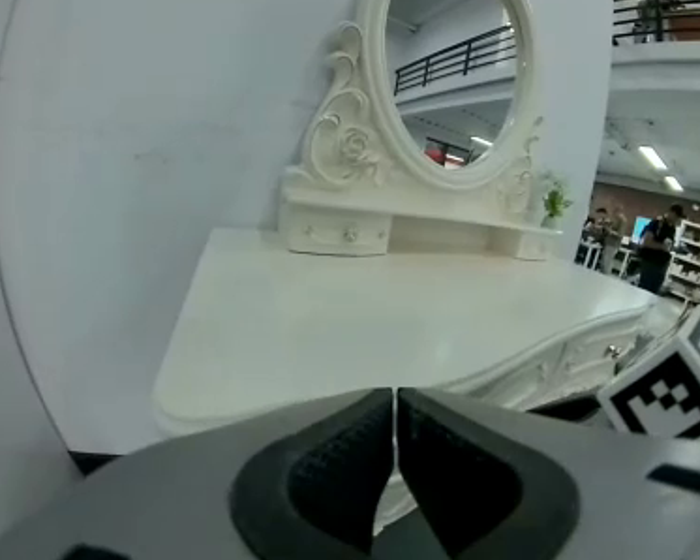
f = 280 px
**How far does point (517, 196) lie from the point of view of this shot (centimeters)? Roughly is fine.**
71 centimeters

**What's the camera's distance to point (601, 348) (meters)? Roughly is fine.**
0.42 meters

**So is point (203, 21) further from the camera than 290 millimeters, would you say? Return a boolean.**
true

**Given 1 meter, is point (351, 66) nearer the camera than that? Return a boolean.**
true

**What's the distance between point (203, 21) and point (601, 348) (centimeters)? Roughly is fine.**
98 centimeters

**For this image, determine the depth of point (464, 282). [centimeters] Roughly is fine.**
44 centimeters

